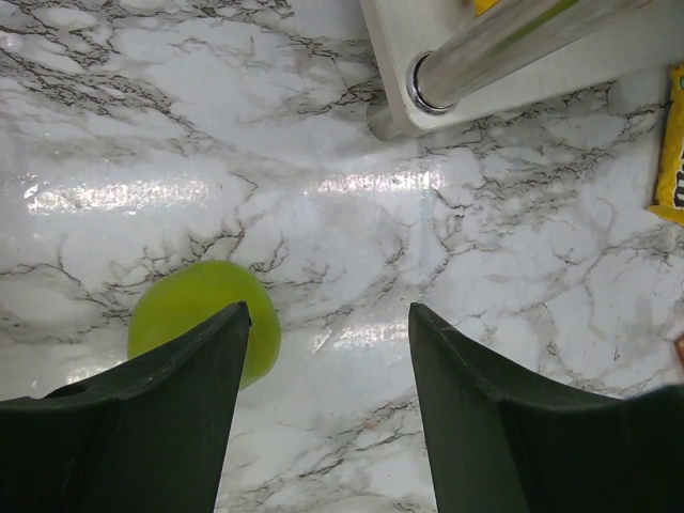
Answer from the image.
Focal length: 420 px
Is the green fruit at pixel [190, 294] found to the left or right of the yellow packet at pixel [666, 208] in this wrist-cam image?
Left.
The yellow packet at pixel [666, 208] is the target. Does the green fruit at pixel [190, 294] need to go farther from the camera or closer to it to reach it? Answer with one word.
Farther.
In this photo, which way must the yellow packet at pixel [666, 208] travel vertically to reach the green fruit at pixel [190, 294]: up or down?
Down.
